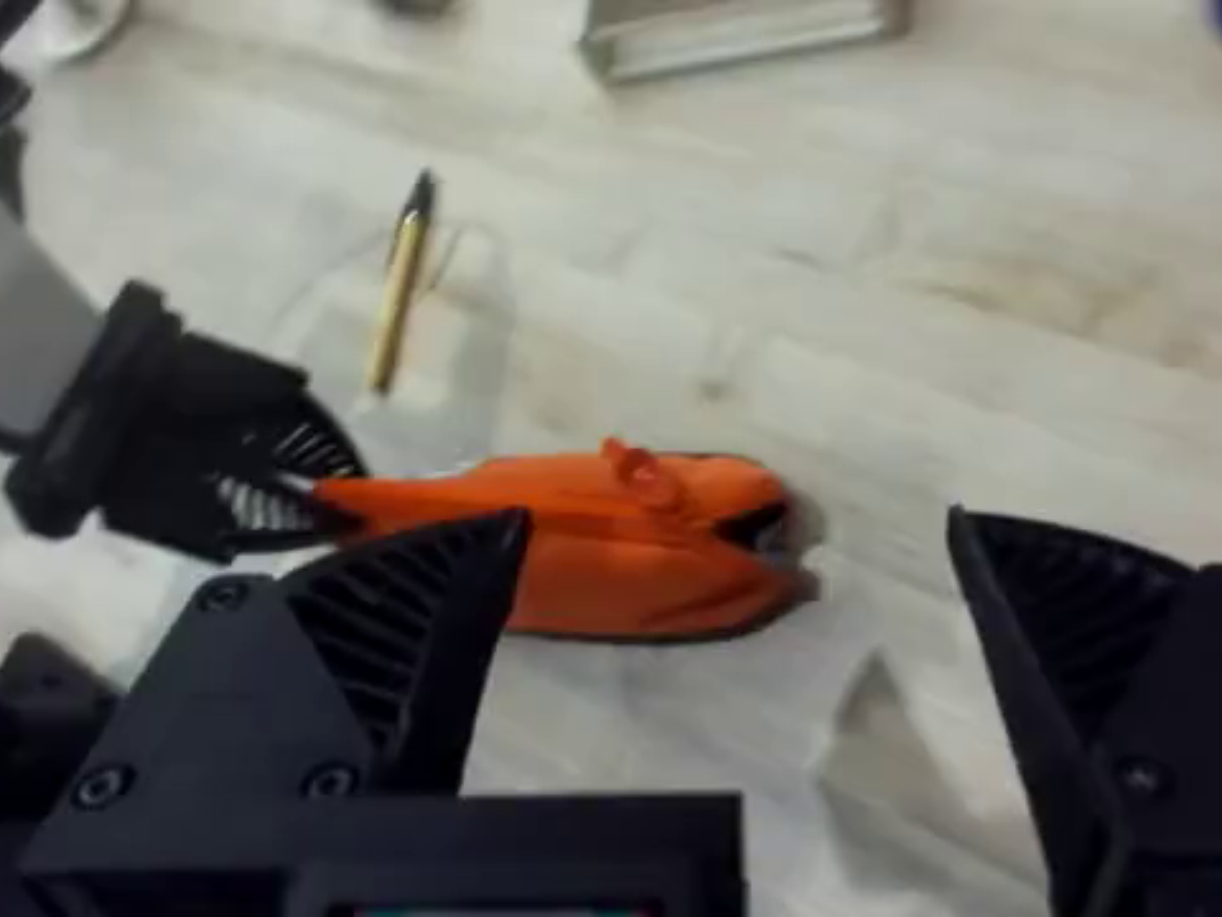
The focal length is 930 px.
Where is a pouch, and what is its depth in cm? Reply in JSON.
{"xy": [581, 548], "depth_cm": 38.6}
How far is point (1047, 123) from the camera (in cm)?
47.0
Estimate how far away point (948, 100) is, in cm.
49.2
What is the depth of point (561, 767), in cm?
44.5
